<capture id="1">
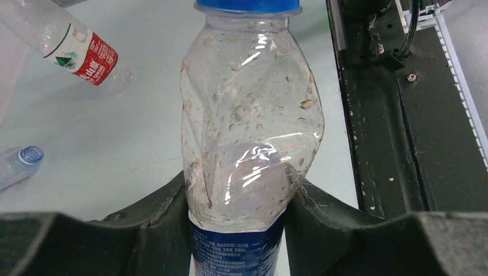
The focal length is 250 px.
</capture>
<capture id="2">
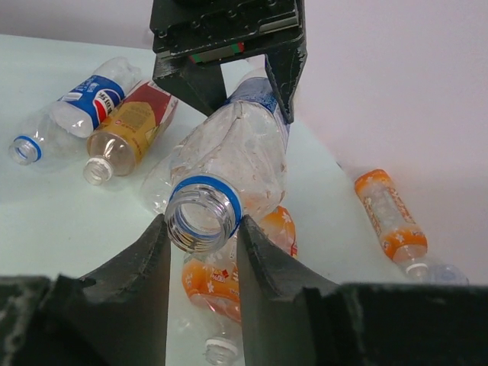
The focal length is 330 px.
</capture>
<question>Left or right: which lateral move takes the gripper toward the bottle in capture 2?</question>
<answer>left</answer>
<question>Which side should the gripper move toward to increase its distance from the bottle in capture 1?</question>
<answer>right</answer>
